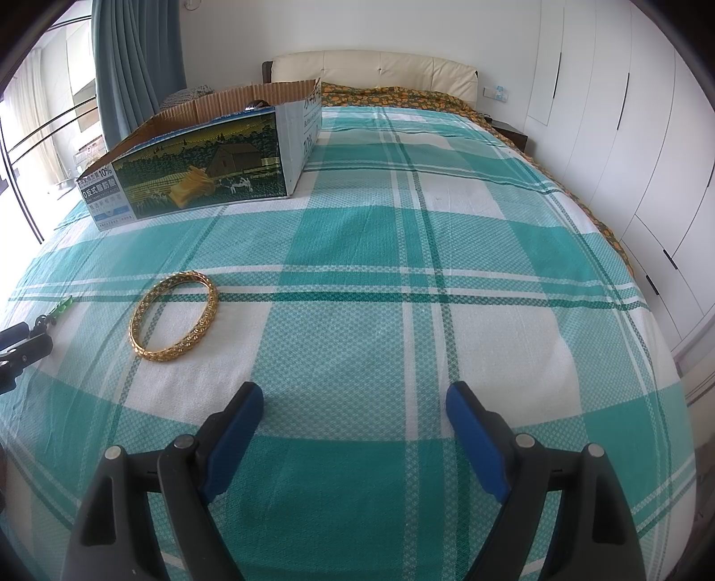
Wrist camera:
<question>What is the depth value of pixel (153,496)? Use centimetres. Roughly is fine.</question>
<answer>I'd say 8 cm.</answer>
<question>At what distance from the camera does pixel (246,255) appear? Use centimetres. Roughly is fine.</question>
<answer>It's about 18 cm away.</answer>
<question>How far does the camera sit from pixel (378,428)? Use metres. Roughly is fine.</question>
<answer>Pixel (378,428) sits about 0.11 m away.</answer>
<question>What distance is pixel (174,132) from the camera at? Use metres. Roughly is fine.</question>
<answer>Maybe 0.16 m.</answer>
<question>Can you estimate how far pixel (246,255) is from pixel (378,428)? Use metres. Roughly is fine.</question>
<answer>About 0.14 m.</answer>
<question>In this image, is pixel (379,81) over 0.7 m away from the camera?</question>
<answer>Yes</answer>
